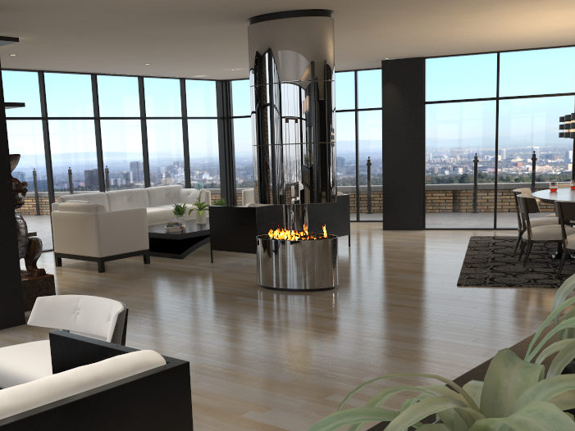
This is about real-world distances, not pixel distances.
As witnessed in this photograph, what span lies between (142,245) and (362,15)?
13.1ft

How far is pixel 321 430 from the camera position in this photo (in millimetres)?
632

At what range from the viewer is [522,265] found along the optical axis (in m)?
8.35

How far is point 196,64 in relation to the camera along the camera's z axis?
439 inches

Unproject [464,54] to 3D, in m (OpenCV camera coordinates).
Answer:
(2.71, -2.46, 11.62)

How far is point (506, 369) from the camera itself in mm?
697

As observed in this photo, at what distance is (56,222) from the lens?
9.35 m

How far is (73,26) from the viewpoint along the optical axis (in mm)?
7279

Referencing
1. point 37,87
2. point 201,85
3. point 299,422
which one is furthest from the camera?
point 201,85

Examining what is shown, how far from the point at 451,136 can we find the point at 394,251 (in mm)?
2848

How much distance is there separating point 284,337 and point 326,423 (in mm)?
5023

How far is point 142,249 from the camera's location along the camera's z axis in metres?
9.38

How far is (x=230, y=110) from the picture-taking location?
46.1 feet

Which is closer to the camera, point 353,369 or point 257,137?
point 353,369

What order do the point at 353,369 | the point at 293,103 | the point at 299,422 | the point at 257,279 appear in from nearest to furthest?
1. the point at 299,422
2. the point at 353,369
3. the point at 293,103
4. the point at 257,279

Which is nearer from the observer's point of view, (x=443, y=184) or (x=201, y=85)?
(x=443, y=184)

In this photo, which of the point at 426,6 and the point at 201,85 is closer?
the point at 426,6

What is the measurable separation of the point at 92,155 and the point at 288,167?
5.51 m

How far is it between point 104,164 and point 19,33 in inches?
179

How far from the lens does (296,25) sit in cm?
708

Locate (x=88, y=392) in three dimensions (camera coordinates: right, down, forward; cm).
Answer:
(-62, 56, 220)

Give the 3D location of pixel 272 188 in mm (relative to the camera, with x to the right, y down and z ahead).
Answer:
(-152, -273, 7333)

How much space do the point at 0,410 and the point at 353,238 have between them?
9.46 meters
